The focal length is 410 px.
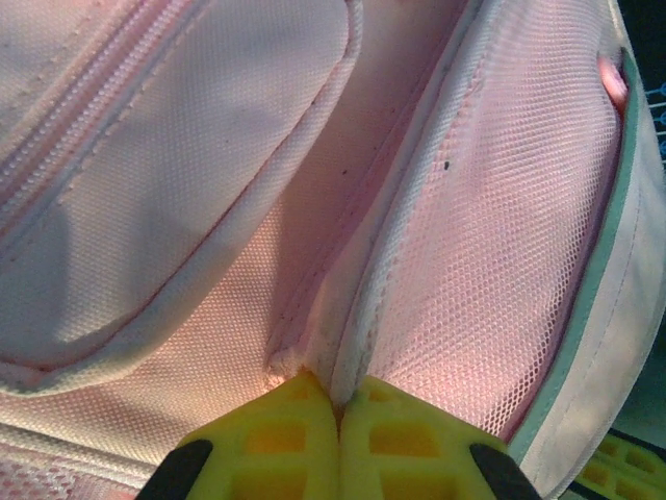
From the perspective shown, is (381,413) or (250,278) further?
(250,278)

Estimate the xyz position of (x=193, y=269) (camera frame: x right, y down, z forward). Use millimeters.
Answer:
(-32, 5, 93)

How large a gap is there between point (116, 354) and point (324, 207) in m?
0.060

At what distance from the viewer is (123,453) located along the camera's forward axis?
0.096 meters

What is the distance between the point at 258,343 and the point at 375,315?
0.040 metres

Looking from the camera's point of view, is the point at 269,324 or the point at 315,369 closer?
the point at 315,369

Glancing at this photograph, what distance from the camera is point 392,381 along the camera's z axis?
0.093m

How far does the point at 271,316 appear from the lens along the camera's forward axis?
4.23 inches

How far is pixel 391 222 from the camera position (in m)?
0.083

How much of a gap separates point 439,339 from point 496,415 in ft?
0.106

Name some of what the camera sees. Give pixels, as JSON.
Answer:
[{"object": "backpack", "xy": [489, 208]}]

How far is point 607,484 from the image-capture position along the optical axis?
0.503 feet

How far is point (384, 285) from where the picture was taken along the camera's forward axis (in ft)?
0.267

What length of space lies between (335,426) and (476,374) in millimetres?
55

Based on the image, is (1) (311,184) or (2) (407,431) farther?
(1) (311,184)

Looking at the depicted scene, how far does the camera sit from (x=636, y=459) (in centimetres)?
16.5

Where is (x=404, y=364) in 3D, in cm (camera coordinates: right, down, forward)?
(1.7, 2.7, 9.4)

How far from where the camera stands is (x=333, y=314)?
8.3 cm
